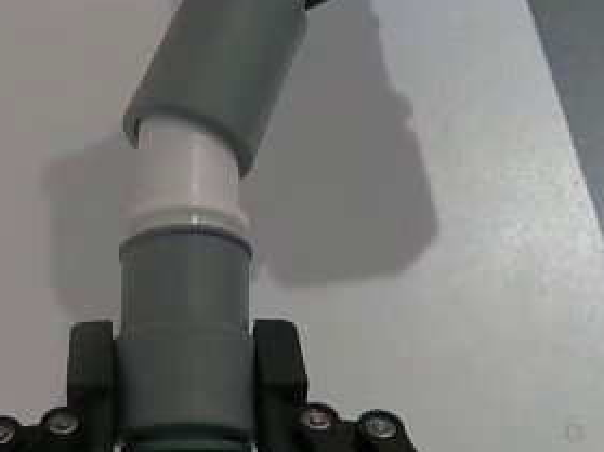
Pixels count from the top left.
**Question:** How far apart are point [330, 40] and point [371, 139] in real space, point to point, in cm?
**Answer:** In the real scene, point [330, 40] and point [371, 139] are separated by 4.3 cm, point to point.

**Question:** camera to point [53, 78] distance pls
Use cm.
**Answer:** Measured from the camera, point [53, 78] is 29.6 cm away.

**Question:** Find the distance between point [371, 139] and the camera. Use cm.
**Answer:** The z-distance from the camera to point [371, 139] is 29.7 cm.

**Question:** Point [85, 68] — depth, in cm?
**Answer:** From the viewpoint of this photo, point [85, 68] is 30.0 cm away.

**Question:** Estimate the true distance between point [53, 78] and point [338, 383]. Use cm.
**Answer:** A straight line from point [53, 78] to point [338, 383] would be 14.6 cm long.

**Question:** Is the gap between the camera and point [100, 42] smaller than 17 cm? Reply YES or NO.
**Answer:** NO

